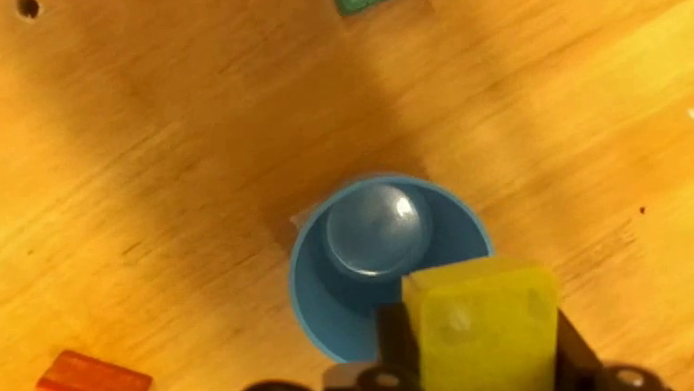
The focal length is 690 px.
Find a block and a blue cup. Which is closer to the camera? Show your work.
Block: pixel (480, 303), depth ≈ 14.2 cm
Blue cup: pixel (392, 226), depth ≈ 33.7 cm
Compare the depths: 14.2 < 33.7
Answer: block
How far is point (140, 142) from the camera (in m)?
0.341
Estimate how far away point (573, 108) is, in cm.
34.4
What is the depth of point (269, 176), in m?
0.349
